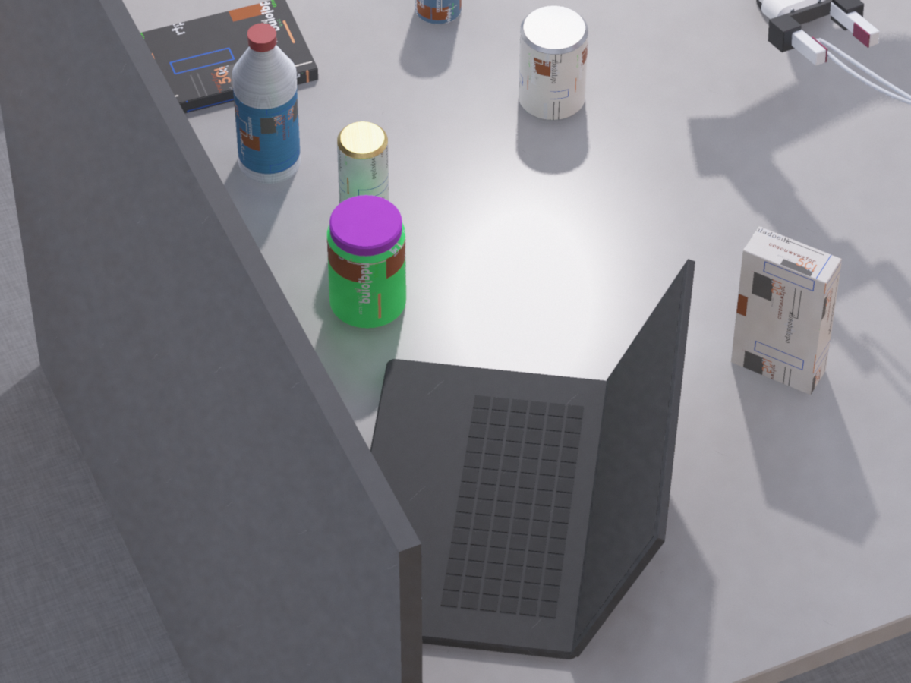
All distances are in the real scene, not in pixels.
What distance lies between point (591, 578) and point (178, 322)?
49.0cm

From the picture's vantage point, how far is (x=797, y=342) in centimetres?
317.0

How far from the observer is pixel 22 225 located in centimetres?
386.2

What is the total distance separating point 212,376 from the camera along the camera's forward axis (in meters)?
3.063

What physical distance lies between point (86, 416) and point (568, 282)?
0.814 meters

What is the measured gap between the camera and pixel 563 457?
3.148m

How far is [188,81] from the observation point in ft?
11.419

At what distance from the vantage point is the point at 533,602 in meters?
3.034

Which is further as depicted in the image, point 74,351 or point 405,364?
point 74,351

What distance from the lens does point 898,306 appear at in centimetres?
329.5

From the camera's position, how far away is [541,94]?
3.436 m

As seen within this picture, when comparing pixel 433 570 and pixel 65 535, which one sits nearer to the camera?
pixel 433 570

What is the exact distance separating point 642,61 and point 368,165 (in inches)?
16.66

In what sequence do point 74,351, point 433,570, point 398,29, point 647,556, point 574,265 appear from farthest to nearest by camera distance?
point 74,351 → point 398,29 → point 574,265 → point 433,570 → point 647,556

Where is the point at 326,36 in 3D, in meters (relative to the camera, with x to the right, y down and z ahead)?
(-0.145, -0.344, 3.552)

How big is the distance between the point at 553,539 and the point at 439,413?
0.194 metres

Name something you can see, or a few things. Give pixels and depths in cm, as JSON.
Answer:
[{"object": "jar", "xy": [367, 262], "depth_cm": 318.9}, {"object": "box", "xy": [785, 310], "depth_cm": 314.4}]

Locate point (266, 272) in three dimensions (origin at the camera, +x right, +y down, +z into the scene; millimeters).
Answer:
(-166, -60, 2769)
